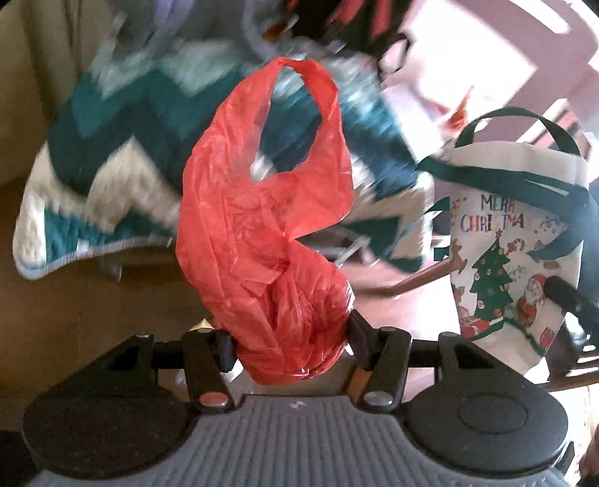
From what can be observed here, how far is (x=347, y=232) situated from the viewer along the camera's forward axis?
0.559 m

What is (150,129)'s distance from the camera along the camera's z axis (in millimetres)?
301

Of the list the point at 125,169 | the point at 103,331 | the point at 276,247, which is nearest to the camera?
the point at 276,247

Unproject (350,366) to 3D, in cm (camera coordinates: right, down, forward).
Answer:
(13.9, 28.7, 64.4)

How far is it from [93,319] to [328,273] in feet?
2.157

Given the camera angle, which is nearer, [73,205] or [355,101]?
[73,205]

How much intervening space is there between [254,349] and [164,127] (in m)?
0.321

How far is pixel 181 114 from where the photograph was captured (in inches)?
12.80

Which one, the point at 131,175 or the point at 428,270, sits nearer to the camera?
the point at 131,175

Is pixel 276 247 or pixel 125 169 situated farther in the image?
pixel 125 169

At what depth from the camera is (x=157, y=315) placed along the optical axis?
0.582 metres

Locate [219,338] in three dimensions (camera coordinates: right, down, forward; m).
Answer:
(-0.029, 0.034, 0.101)

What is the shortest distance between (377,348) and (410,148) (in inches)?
17.43

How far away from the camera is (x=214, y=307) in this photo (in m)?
0.108

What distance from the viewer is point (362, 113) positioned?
17.21 inches

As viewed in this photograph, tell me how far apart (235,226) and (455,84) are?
1036mm

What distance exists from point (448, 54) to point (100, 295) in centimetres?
120.8

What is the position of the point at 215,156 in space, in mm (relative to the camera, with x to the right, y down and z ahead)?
(-34, -41, 113)

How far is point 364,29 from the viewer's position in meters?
0.454

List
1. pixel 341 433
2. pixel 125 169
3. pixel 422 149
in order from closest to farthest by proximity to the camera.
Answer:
pixel 341 433
pixel 125 169
pixel 422 149

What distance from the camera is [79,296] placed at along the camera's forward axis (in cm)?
53.1

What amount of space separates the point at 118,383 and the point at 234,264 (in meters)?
0.065

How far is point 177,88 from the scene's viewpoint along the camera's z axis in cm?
34.5
